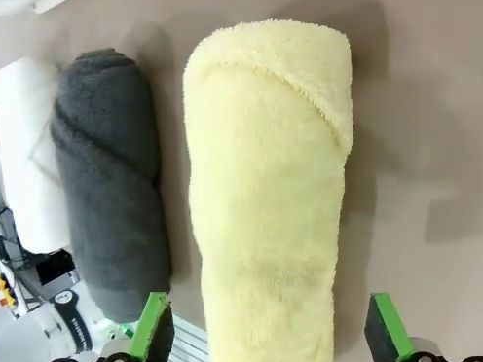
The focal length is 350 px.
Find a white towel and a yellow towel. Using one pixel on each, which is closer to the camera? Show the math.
White towel: pixel (24, 154), depth ~ 28.8 cm
Yellow towel: pixel (268, 212), depth ~ 14.2 cm
Depths: 14.2 < 28.8
Closer: yellow towel
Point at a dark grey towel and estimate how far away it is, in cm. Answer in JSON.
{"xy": [107, 173], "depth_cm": 21.4}
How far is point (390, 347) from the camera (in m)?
0.107
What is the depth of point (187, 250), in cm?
29.1
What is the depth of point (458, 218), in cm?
16.8
